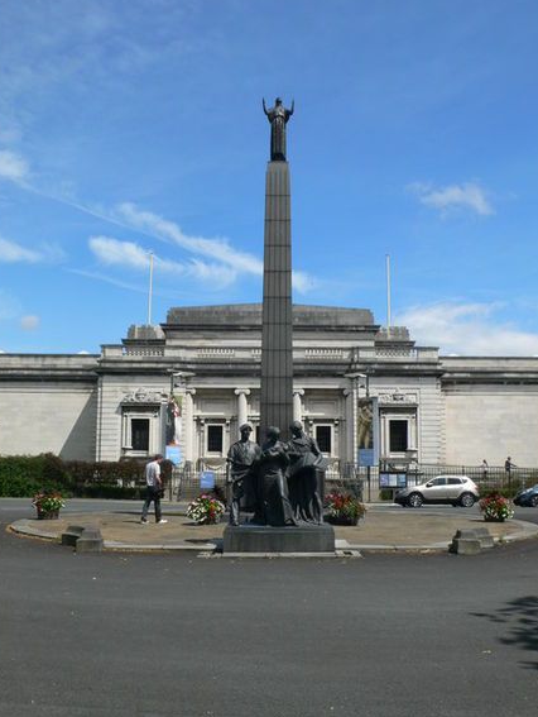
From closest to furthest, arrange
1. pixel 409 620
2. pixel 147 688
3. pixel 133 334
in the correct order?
pixel 147 688 < pixel 409 620 < pixel 133 334

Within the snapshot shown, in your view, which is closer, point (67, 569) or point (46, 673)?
point (46, 673)

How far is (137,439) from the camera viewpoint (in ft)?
161

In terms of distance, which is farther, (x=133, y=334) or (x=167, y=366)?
(x=133, y=334)

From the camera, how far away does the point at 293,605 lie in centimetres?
958

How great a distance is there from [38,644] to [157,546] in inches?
296

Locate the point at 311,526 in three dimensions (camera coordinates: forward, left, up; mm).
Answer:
(14307, -791, -3141)

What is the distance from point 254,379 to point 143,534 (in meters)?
31.2

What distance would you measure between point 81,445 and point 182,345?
1023 cm

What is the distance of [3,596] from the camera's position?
10144mm

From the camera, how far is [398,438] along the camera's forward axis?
4906 centimetres

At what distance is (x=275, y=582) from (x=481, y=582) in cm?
306

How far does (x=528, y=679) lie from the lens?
6.54 metres

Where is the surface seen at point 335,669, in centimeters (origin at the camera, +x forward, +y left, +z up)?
(681, -59, -276)

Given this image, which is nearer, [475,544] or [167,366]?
[475,544]

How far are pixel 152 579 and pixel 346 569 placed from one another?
320 centimetres

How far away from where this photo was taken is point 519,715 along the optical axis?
5721 millimetres

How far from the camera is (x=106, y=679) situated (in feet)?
21.2

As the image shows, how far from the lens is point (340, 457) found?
50022 mm

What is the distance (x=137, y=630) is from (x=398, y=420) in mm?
41861

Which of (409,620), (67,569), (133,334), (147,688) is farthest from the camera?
(133,334)

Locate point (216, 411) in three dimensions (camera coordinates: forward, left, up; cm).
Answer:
(5005, 344, -348)

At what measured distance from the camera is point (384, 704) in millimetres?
5924
